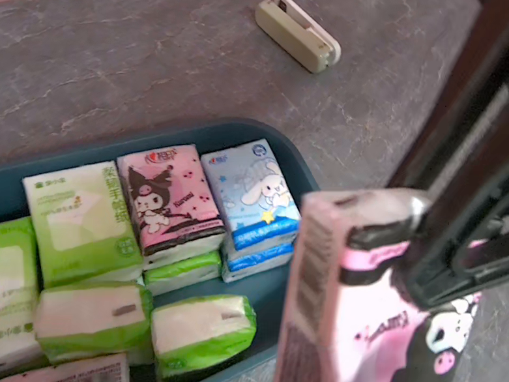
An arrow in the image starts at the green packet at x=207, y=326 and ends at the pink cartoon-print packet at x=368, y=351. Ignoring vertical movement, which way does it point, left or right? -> right
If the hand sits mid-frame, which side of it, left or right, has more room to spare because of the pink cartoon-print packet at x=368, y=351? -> left
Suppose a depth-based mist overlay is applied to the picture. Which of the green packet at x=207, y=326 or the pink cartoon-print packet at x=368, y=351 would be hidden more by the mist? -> the green packet
